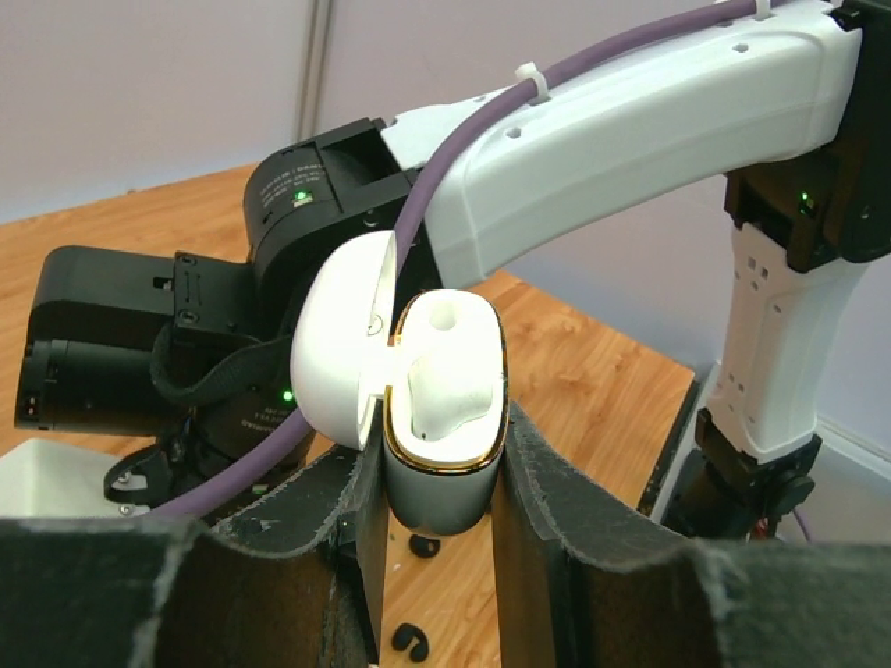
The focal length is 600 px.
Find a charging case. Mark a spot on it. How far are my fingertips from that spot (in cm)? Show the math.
Where the fingertips would meet: at (445, 410), depth ~ 14.9 cm
Charging case: at (421, 365), depth ~ 11.0 cm
Ahead = object depth - fingertip depth = 11.0 - 14.9 = -3.9 cm
Right of the fingertips ~ -0.4 cm
Down from the fingertips ~ -1.3 cm
Distance = sqrt(ahead**2 + right**2 + down**2) = sqrt((-3.9)**2 + (-0.4)**2 + (-1.3)**2) = 4.1 cm
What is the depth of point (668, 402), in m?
0.70
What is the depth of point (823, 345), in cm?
37.5
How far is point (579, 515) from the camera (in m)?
0.08
